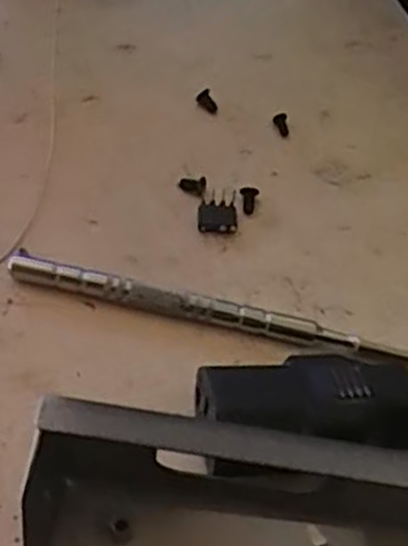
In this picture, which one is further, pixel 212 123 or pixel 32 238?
pixel 212 123

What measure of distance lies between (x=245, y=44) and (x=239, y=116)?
29 mm

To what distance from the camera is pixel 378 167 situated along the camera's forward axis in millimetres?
201

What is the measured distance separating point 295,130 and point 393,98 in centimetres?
3.3

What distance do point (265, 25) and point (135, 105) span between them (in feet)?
0.17

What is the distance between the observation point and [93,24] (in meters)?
0.22

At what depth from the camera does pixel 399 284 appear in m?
0.18

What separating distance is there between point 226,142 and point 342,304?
0.06 m

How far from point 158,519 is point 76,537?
16 mm

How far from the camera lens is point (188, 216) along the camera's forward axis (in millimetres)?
186

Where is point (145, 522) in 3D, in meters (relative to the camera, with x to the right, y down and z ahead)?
(-0.012, 0.049, 0.147)

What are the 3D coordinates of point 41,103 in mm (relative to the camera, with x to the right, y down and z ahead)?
(-43, -44, 201)

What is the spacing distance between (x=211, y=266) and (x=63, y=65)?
7.4 cm

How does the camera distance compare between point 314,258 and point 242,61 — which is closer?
point 314,258

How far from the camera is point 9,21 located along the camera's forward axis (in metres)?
0.21

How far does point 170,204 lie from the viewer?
188 mm

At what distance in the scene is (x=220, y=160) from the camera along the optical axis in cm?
19.7

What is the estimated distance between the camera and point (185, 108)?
0.671 ft

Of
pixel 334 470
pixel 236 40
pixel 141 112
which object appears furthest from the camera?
pixel 236 40

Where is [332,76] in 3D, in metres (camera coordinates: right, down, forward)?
(0.037, -0.056, 0.217)

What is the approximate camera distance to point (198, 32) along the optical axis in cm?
22.5

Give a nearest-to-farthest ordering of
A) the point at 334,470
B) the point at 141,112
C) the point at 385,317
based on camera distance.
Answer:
the point at 334,470 < the point at 385,317 < the point at 141,112

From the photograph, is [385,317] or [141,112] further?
[141,112]
